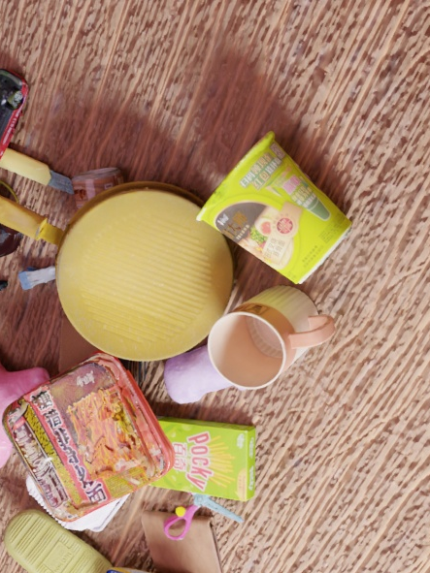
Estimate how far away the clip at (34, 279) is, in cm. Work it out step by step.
Endpoints: (19, 282), (55, 269)
Physical size: about 4.8 cm
Size in the image = sqrt((55 - 19)^2 + (282 - 269)^2) = 38 px
Focal length: about 890 px
Depth = focal length * physical size / size in the image = 890 * 4.8 / 38 = 112.4 cm
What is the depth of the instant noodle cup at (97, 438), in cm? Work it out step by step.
Endpoints: (26, 468), (149, 405)
Physical size: about 16.5 cm
Size in the image = sqrt((149 - 26)^2 + (468 - 405)^2) = 138 px
Depth = focal length * physical size / size in the image = 890 * 16.5 / 138 = 106.4 cm
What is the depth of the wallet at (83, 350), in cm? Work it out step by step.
Endpoints: (58, 353), (143, 364)
Physical size: about 10.6 cm
Size in the image = sqrt((143 - 58)^2 + (364 - 353)^2) = 86 px
Depth = focal length * physical size / size in the image = 890 * 10.6 / 86 = 109.7 cm
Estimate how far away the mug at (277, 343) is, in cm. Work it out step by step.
Endpoints: (218, 372), (312, 300)
Physical size: about 12.2 cm
Size in the image = sqrt((312 - 218)^2 + (372 - 300)^2) = 118 px
Depth = focal length * physical size / size in the image = 890 * 12.2 / 118 = 92.0 cm
